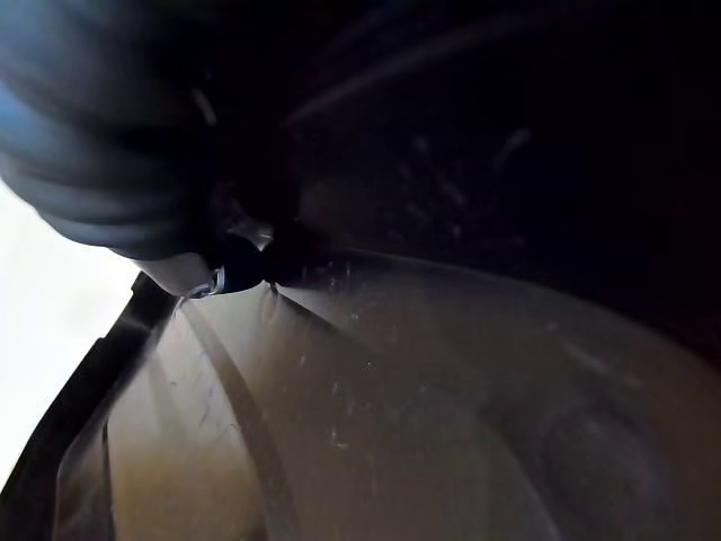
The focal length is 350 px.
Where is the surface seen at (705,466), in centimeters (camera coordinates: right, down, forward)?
(4.9, 2.4, 4.7)

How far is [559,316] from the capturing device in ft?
0.22

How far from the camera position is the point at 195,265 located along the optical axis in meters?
0.09

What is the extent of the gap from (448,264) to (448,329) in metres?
0.02

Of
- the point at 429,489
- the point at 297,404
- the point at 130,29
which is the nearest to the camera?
the point at 130,29

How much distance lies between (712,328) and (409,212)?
55 mm

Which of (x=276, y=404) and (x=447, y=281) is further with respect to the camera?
(x=276, y=404)

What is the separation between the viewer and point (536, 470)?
0.198ft

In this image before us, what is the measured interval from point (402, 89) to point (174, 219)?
0.174 ft

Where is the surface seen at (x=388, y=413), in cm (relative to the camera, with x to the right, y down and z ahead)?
(1.0, 2.9, 8.1)

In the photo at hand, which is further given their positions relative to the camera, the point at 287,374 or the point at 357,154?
the point at 287,374

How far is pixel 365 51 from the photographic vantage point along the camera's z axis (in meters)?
0.07

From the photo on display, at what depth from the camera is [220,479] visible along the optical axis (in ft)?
0.39

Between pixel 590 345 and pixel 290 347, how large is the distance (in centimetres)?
7.7

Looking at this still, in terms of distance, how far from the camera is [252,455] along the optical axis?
0.361 ft

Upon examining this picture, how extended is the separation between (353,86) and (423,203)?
2.8 cm

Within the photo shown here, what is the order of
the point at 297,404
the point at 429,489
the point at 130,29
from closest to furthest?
the point at 130,29
the point at 429,489
the point at 297,404

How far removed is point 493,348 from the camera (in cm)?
7.2

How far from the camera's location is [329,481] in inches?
3.38

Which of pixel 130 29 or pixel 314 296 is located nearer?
pixel 130 29

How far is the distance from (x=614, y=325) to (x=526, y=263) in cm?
1.8

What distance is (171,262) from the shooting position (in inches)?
3.43

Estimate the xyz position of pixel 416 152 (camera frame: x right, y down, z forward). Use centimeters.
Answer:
(1.5, -2.8, 7.4)
